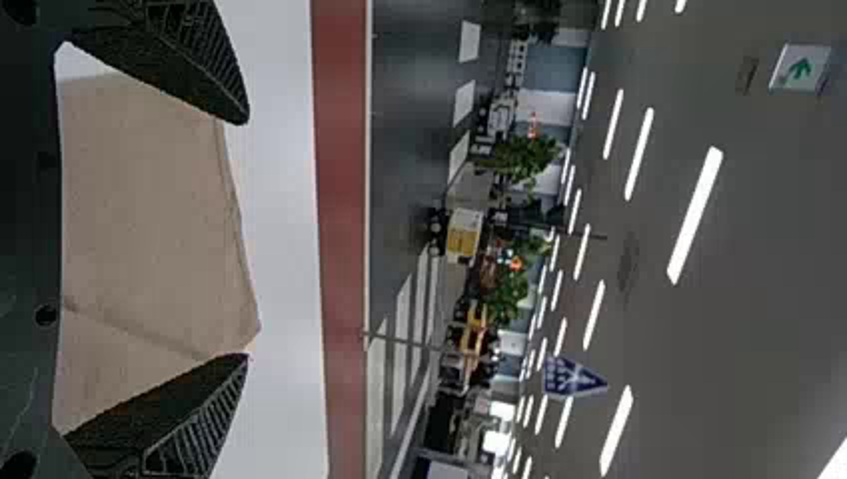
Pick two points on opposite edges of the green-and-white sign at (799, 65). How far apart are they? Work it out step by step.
Real span ≈ 24.2 cm
Opposite edges: (798, 90), (801, 45)
Apparent span = √((801 - 798)² + (90 - 45)²) = 45 px
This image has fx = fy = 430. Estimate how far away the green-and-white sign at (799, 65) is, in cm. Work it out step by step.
Depth = focal length · real span / apparent span = 430 · 24.2 / 45 = 231.2 cm
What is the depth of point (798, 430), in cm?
223.1
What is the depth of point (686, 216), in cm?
411.7
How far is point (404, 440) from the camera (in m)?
7.02
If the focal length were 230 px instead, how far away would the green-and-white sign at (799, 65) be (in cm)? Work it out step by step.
Depth = focal length · real span / apparent span = 230 · 24.2 / 45 = 123.7 cm
